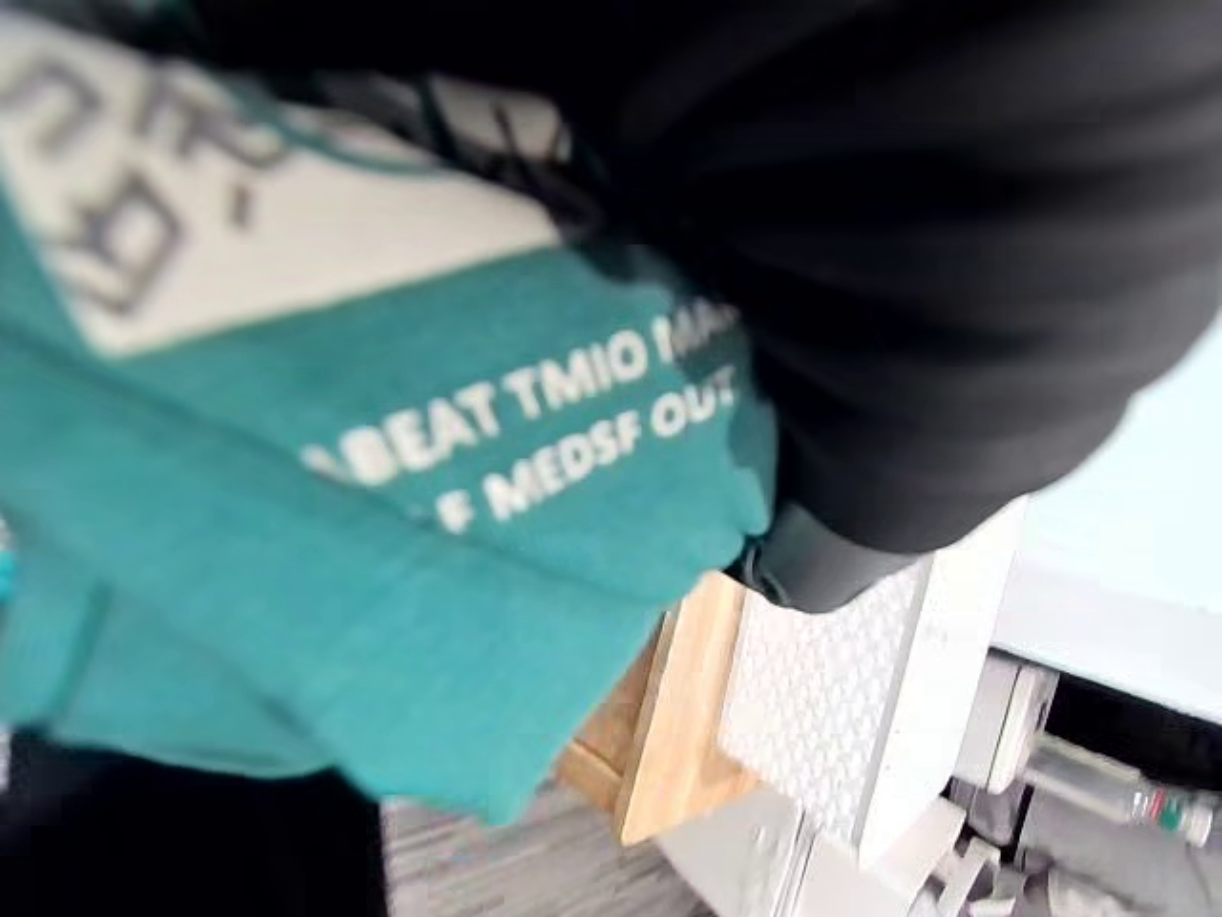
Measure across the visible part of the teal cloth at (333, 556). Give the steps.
True size ~ 4.8 cm
Edges: (287, 774), (391, 284)
Size in the image = sqrt((391 - 287)**2 + (774 - 284)**2) = 501 px
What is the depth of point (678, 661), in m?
0.426
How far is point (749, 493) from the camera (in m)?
0.075
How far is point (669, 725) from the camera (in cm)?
43.5
